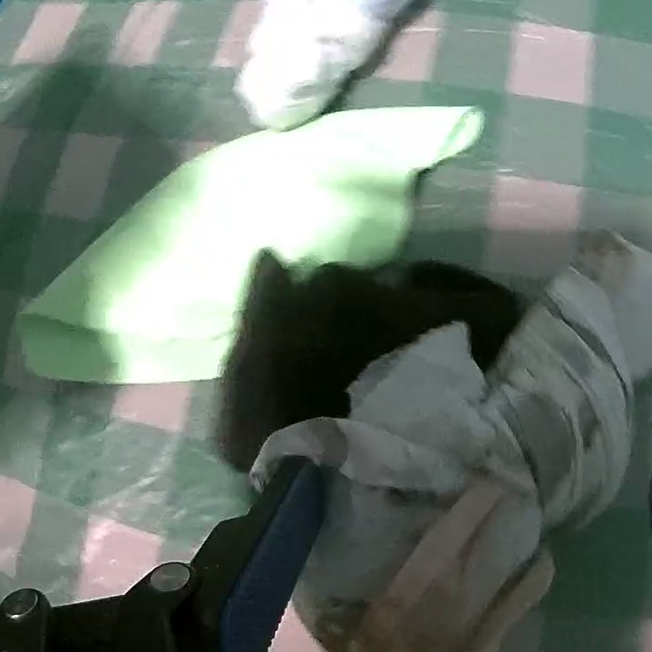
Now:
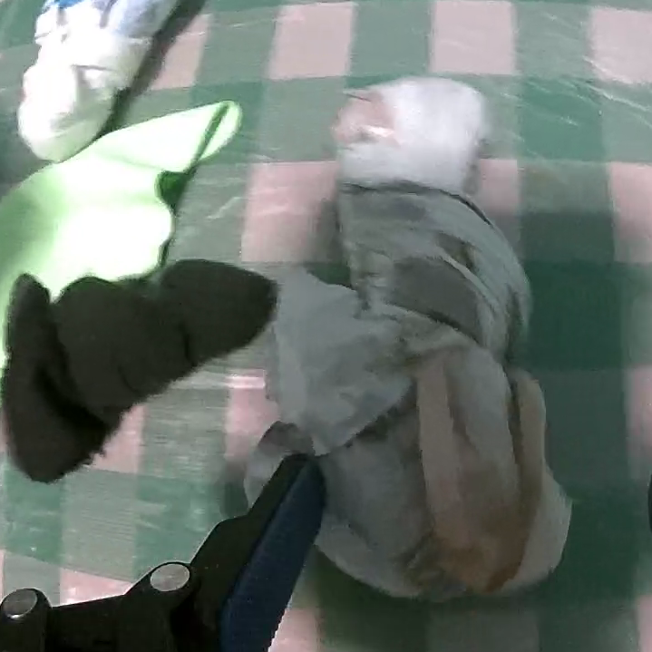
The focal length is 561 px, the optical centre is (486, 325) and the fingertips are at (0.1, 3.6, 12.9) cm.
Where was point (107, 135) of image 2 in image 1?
[334, 114]
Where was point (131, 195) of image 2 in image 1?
[373, 183]
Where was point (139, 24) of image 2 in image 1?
[384, 7]
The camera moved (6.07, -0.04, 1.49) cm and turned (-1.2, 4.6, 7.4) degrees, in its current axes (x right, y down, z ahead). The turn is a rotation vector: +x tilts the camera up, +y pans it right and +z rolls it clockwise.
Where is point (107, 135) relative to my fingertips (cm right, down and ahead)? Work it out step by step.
Match in image 1: (334, 114)
Lens distortion: too large to triangulate
Depth by eye ≈ 16.2 cm
Right of the camera ≈ -13.9 cm
Down from the camera ≈ -6.9 cm
From the fingertips = (right, down, depth) - fingertips = (-13.9, -6.9, 16.2) - (0.1, 3.6, 12.9) = (-14.0, -10.5, 3.3) cm
Between the fingers? no
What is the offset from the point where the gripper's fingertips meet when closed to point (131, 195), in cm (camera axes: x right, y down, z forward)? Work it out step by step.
Match in image 1: (373, 183)
Lens distortion: too large to triangulate
Depth by eye ≈ 15.9 cm
Right of the camera ≈ -12.0 cm
Down from the camera ≈ -4.4 cm
From the fingertips = (right, down, depth) - fingertips = (-12.0, -4.4, 15.9) - (0.1, 3.6, 12.9) = (-12.1, -8.0, 3.0) cm
Between the fingers? no
